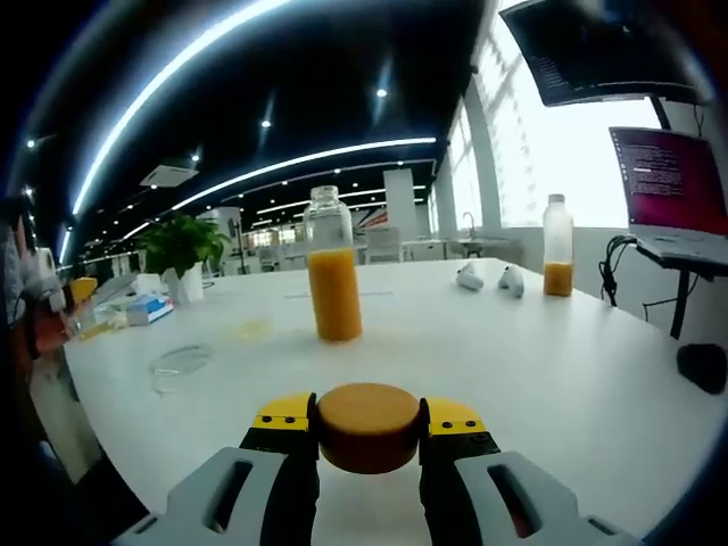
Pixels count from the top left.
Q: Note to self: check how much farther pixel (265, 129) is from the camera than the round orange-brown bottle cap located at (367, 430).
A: 279 cm.
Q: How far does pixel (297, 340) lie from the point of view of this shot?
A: 34 cm.
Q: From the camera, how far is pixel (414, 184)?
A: 509 cm.
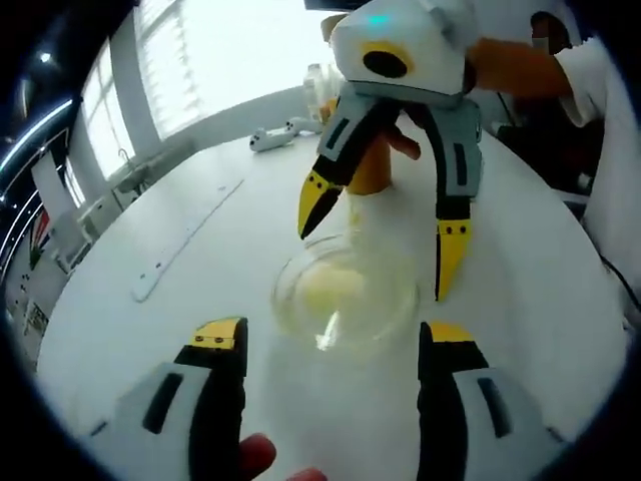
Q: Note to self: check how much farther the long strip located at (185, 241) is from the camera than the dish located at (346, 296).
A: 11 cm.
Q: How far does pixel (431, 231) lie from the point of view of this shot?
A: 20 cm.
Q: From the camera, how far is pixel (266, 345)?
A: 14 cm.
